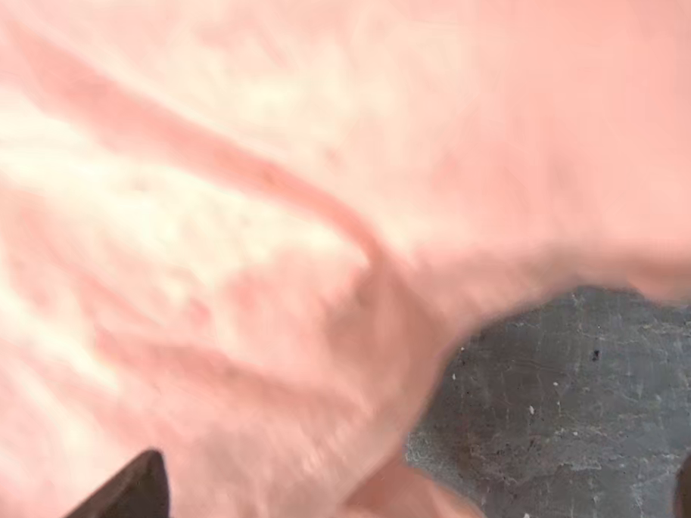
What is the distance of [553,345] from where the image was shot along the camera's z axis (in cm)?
40.8

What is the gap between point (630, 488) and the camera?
336mm

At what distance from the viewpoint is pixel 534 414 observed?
391mm

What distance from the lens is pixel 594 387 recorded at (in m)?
0.376

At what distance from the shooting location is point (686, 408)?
0.336 meters

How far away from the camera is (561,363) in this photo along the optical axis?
39.7 cm

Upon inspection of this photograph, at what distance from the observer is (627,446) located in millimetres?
347

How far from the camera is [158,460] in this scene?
10.4cm
